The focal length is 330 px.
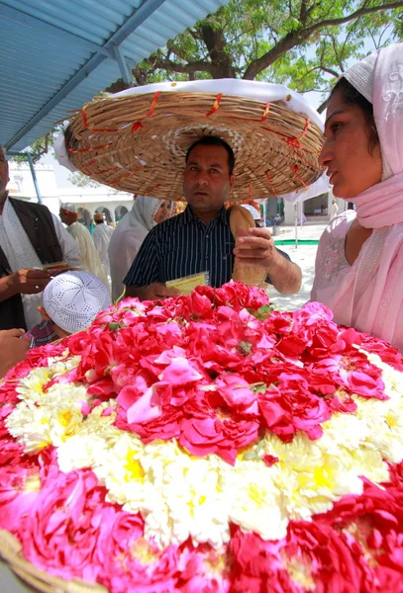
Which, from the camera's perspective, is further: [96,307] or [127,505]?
[96,307]

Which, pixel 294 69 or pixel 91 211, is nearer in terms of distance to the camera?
pixel 294 69

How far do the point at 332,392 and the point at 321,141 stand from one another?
1270mm

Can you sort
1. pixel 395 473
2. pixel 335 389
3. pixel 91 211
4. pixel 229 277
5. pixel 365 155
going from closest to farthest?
pixel 395 473 < pixel 335 389 < pixel 365 155 < pixel 229 277 < pixel 91 211

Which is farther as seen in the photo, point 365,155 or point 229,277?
point 229,277

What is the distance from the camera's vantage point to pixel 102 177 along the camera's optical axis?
2.08m

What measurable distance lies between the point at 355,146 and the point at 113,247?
7.51 feet

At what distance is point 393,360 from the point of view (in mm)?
891

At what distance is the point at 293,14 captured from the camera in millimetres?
5840

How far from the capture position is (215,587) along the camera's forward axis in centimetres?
47

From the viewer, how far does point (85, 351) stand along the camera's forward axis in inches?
33.7

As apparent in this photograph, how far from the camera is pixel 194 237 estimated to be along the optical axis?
77.7 inches

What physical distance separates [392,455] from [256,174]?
193cm

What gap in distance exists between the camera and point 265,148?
1919 mm

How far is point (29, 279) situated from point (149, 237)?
72 centimetres

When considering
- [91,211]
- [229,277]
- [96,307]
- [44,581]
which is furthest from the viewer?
[91,211]

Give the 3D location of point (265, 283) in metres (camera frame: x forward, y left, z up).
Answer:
(1.91, -0.37, 0.08)

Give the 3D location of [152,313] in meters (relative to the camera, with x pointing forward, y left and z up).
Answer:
(1.06, 0.15, -0.06)

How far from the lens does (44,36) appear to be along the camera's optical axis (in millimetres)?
2947

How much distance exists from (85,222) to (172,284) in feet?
79.0

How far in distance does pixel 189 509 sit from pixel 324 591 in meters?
0.21

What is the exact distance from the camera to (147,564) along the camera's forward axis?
19.2 inches

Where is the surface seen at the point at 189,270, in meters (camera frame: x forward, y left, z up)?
(1.96, 0.07, 0.16)
